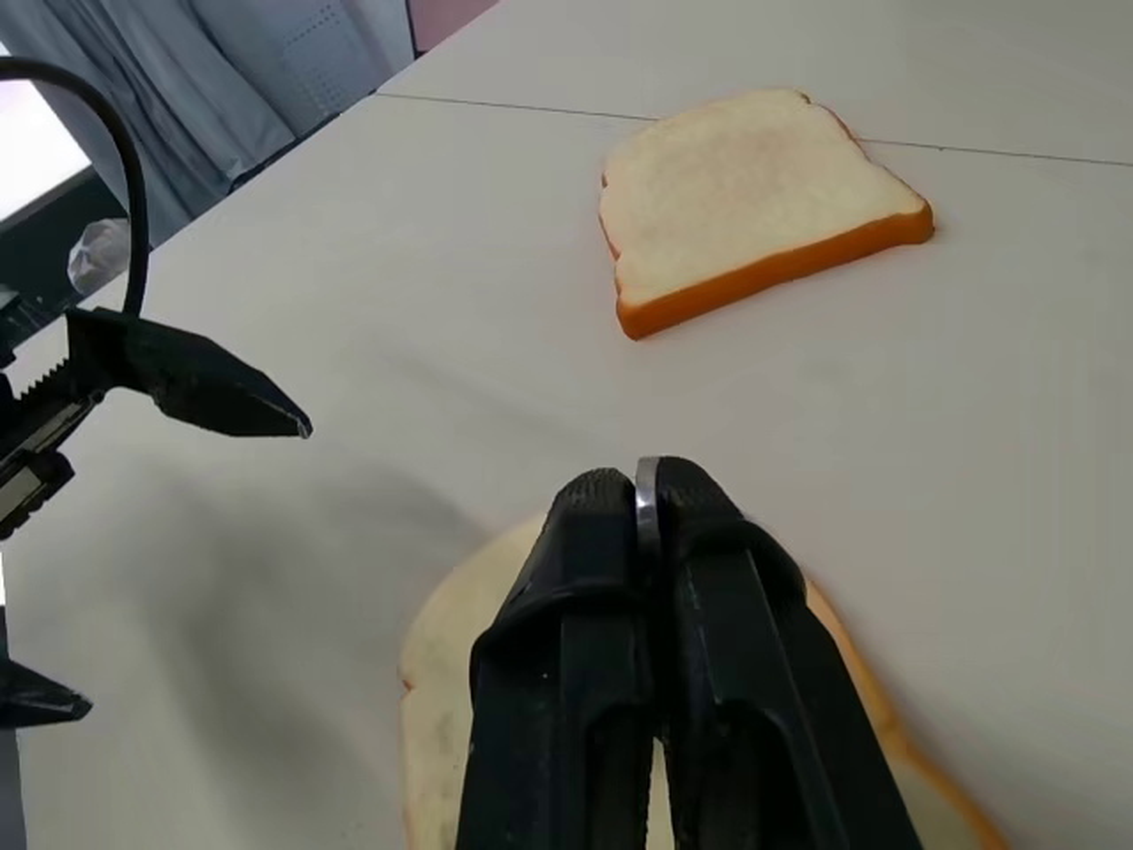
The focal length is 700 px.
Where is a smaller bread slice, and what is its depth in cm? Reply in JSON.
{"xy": [749, 193], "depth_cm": 26.5}
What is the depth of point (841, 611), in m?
0.16
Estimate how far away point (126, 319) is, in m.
0.18
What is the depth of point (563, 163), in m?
0.37
